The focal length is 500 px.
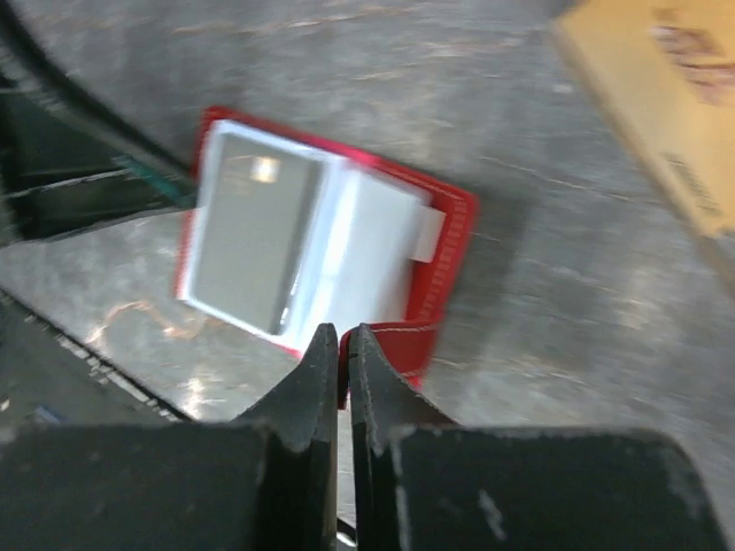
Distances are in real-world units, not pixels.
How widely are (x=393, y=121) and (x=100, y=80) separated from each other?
7.05 inches

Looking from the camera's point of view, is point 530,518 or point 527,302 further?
point 527,302

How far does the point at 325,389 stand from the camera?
0.308 ft

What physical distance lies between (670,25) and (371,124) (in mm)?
109

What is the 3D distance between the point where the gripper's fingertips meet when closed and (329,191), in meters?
0.076

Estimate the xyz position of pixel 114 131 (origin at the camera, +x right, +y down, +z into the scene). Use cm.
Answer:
(-10.6, -6.0, 20.3)

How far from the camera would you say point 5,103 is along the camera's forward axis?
177mm

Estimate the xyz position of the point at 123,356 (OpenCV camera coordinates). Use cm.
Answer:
(-15.2, 5.0, 30.3)

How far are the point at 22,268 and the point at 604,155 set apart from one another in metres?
0.357

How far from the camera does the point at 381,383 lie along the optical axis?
0.318 ft

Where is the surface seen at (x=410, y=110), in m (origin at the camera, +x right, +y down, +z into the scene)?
(0.018, -0.068, 0.206)

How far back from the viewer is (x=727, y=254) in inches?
6.70

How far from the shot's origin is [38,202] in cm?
20.1

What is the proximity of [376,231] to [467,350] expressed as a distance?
6.4 centimetres

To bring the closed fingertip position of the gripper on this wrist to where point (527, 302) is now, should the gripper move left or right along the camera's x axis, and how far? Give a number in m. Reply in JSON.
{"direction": "right", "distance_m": 0.070}

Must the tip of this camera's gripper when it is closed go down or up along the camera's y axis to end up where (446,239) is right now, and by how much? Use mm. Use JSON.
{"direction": "up", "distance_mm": 32}

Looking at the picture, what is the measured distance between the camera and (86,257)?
30.2 centimetres

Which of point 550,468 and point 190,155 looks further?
point 190,155

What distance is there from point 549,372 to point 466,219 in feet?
0.228

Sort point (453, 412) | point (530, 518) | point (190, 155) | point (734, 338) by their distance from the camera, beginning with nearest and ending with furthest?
1. point (530, 518)
2. point (734, 338)
3. point (453, 412)
4. point (190, 155)

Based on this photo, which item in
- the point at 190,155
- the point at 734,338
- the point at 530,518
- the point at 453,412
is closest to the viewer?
the point at 530,518

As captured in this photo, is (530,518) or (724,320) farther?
(724,320)

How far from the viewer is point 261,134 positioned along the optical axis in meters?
0.218

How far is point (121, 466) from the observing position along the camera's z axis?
0.105 feet

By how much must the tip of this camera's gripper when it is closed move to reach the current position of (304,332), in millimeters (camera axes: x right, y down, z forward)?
(-21, 8, 71)

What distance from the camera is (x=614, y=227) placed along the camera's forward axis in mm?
183

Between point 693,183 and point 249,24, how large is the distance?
19.4 centimetres
